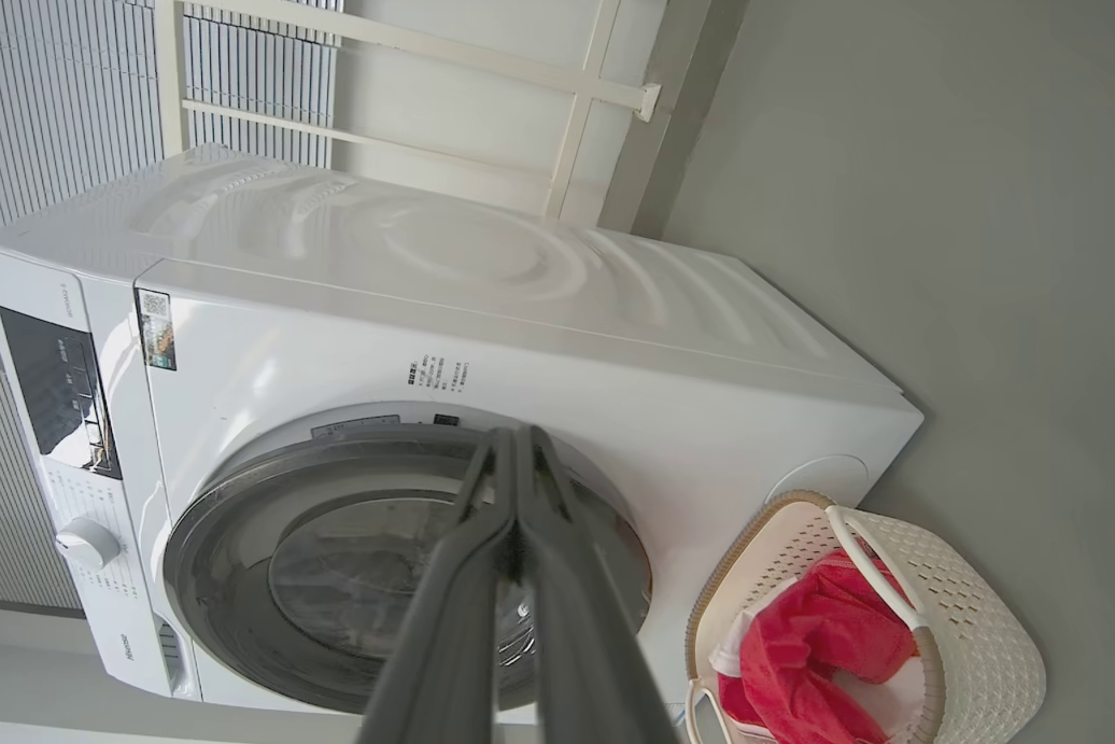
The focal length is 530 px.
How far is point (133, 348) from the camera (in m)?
0.409
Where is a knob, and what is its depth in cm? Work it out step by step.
Location: (85, 546)
Opposite edges: (67, 523), (108, 564)
Size in the image = sqrt((108 - 67)^2 + (564 - 523)^2) = 58 px
Physical size ≈ 5.4 cm
Distance = focal length * physical size / size in the image = 530 * 5.4 / 58 = 49.3 cm
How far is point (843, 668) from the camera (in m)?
0.388
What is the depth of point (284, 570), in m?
0.506
